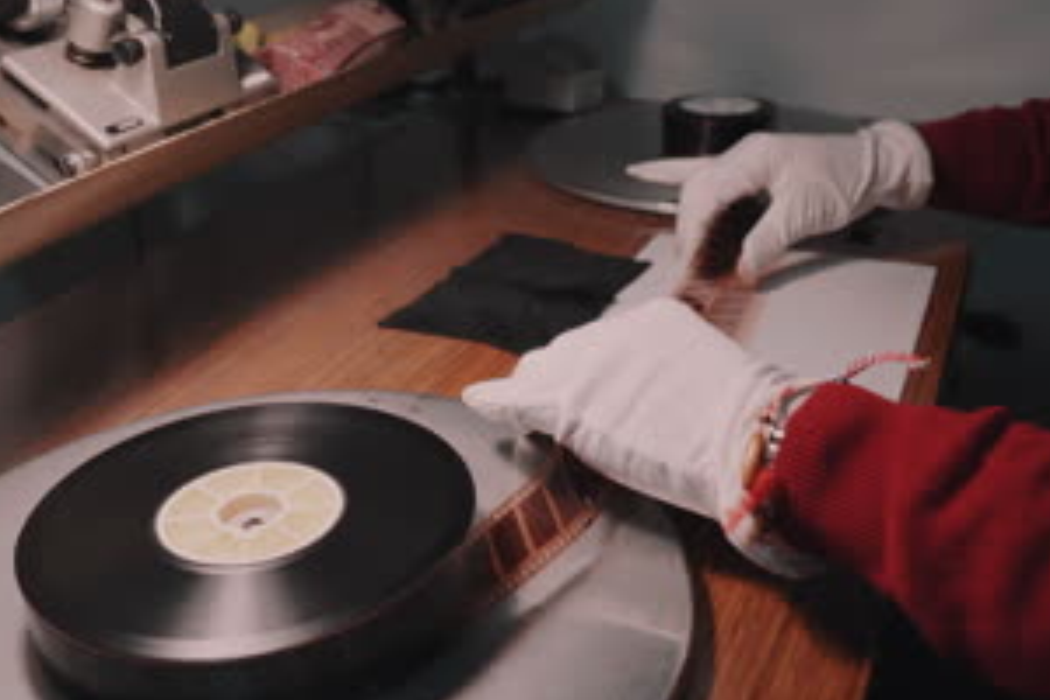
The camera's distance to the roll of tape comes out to one hundred nine centimetres.
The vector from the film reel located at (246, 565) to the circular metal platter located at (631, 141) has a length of seventy-seven centimetres.
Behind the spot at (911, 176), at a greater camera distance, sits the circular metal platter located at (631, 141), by twenty-five centimetres.
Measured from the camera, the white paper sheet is eighty-six centimetres away.
